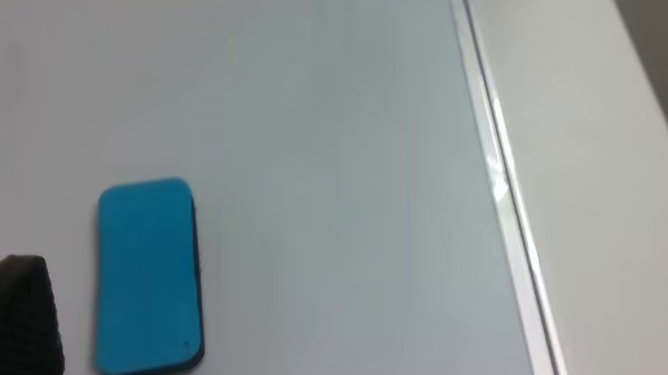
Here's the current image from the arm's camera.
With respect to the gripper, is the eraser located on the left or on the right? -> left
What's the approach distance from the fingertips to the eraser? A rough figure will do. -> about 277 millimetres
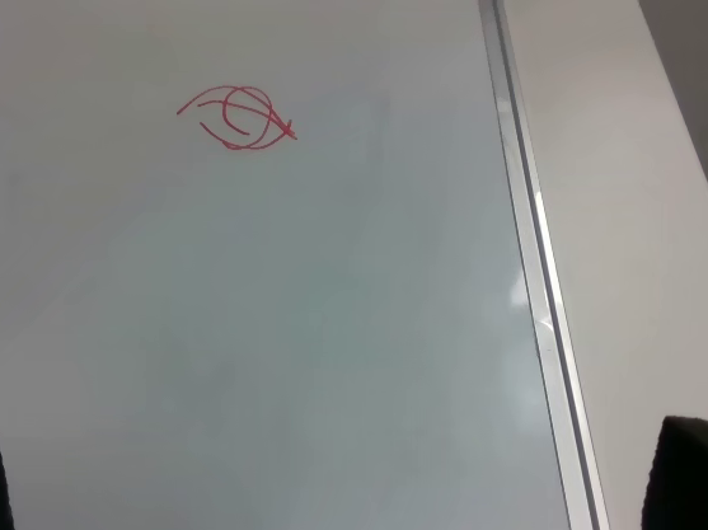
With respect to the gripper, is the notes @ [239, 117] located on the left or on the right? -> left
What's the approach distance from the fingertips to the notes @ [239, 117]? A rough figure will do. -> about 411 millimetres
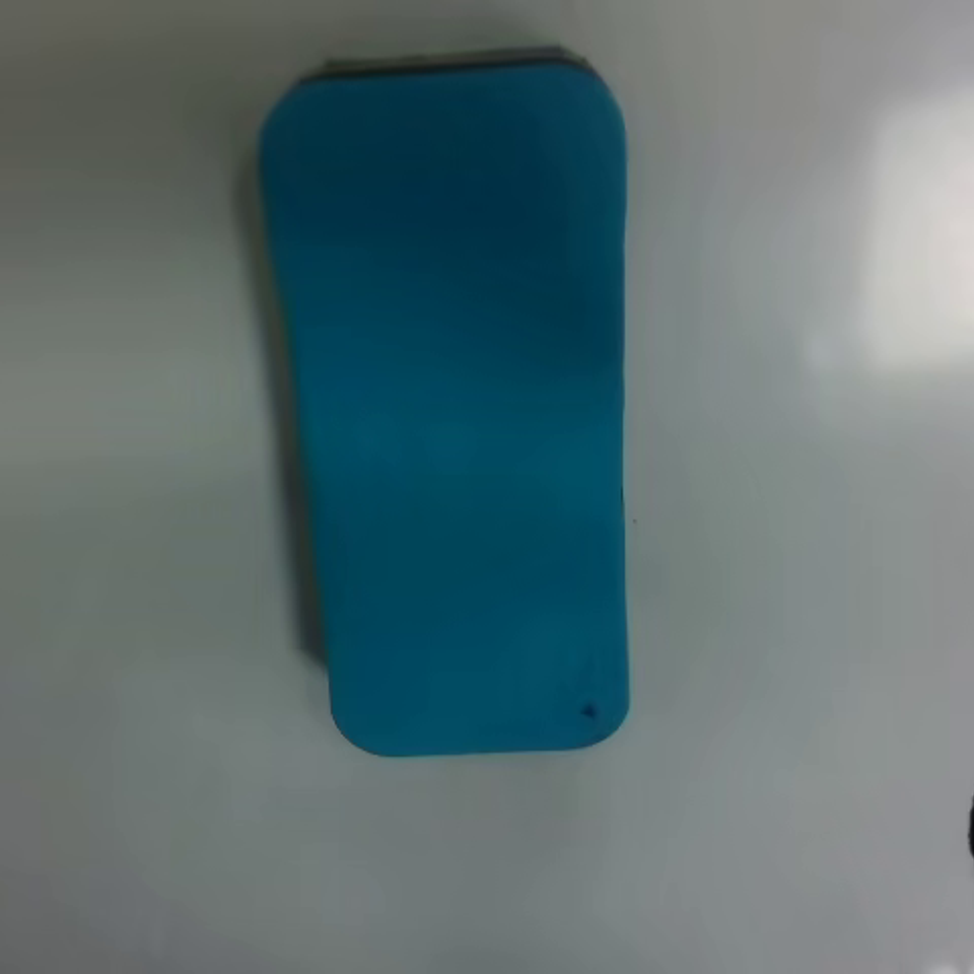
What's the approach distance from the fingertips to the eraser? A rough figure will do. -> about 78 millimetres
